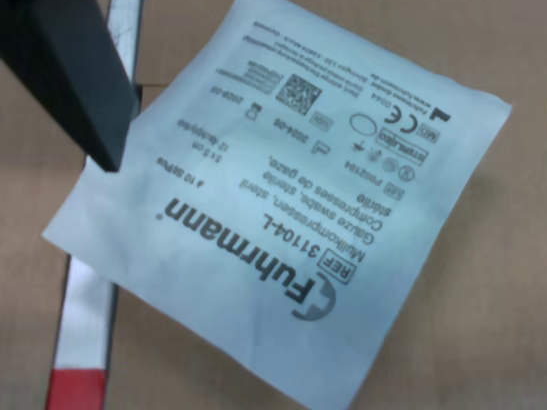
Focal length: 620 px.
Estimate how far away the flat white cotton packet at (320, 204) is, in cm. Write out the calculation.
Real size ≈ 7.1 cm
Opposite edges: (149, 106), (423, 264)
Apparent size = √((423 - 149)² + (264 - 106)²) = 316 px
Distance = focal length × real size / apparent size = 620 × 7.1 / 316 = 13.9 cm
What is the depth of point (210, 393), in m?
0.138
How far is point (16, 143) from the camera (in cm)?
15.9
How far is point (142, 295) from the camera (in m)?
0.124
